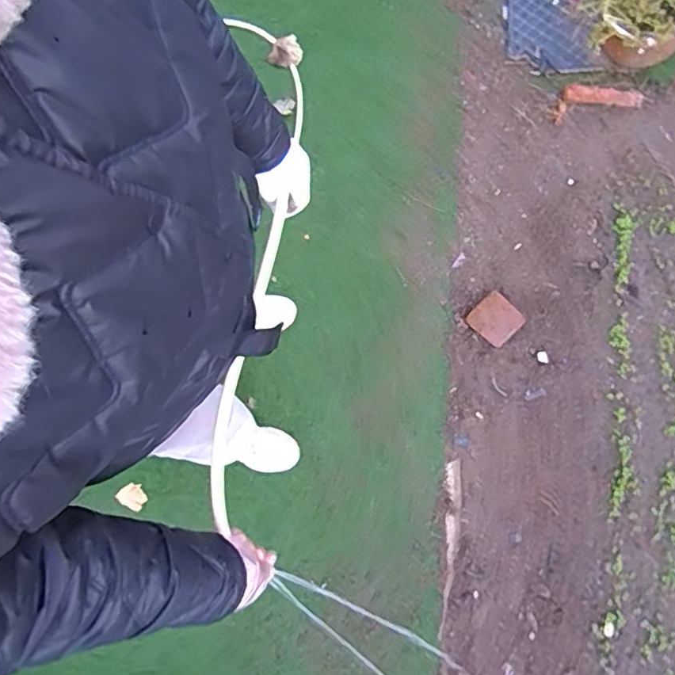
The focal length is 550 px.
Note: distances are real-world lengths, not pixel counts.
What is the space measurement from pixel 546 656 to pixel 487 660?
0.448ft

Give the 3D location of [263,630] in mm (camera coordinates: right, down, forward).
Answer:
(-169, 682, 1379)

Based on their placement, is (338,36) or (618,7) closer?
(618,7)

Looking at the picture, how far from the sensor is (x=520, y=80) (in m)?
1.516

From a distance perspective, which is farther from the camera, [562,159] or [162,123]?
[562,159]

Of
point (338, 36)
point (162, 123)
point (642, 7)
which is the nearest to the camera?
point (162, 123)

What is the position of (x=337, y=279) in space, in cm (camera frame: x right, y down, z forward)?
(0.5, -16.3, 147.7)

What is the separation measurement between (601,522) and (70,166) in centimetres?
144.2

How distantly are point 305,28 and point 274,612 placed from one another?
5.200ft

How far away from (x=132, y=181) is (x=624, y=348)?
1426 millimetres

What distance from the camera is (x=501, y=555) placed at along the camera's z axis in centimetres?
138.0

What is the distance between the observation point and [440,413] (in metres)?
1.438

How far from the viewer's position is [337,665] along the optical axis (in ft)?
4.443

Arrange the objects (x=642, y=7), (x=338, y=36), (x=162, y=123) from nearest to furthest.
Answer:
(x=162, y=123), (x=642, y=7), (x=338, y=36)

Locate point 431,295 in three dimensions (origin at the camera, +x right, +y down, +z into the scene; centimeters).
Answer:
(25.8, -11.8, 147.2)

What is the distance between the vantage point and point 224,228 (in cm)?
37.5

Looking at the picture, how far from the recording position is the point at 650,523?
1.360m

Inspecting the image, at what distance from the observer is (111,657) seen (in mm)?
1367

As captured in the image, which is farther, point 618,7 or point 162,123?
point 618,7

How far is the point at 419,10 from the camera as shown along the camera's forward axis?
1580 mm

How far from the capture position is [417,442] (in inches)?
56.33

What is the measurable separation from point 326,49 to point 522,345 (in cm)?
102.5

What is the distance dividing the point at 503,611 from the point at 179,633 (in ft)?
2.526
